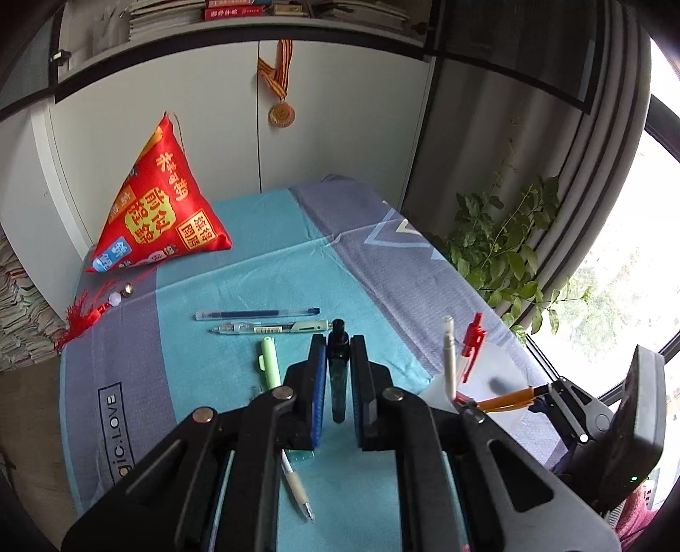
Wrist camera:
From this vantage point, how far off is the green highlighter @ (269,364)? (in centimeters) 23.0 cm
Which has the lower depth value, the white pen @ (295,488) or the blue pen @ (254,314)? The white pen
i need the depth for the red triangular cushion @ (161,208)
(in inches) 9.8 in
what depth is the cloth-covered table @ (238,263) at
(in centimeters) 32.6 cm
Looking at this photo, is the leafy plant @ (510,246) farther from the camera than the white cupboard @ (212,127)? Yes
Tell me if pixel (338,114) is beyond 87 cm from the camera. No
